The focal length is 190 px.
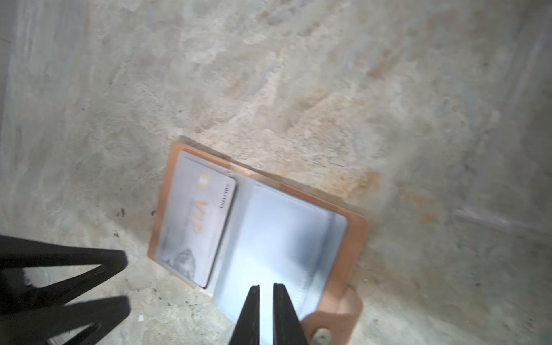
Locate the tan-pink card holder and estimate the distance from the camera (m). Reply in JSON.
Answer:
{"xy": [356, 239], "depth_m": 0.116}

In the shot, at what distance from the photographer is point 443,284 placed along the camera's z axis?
0.332 ft

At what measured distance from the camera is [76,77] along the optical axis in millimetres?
241

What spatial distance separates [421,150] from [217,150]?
0.135 metres

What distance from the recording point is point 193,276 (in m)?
0.161

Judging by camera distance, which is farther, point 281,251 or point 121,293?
point 121,293

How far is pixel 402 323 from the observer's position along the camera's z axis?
0.108m

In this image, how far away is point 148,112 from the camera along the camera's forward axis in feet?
0.623

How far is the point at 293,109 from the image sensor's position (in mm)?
132

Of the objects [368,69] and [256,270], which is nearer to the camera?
[368,69]

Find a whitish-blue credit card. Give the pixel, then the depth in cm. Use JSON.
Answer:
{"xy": [196, 221], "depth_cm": 15.9}

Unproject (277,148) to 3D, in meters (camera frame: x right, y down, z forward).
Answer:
(0.007, -0.025, 0.137)

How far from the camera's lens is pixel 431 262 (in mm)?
103

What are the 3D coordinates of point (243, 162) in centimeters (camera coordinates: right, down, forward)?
(-1.8, -1.7, 14.9)

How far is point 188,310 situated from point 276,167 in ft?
0.465

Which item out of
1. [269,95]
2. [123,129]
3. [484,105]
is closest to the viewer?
[484,105]

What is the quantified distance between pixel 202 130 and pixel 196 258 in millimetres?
99

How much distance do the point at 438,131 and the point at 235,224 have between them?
0.440 feet

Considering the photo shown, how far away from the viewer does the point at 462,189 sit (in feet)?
0.321
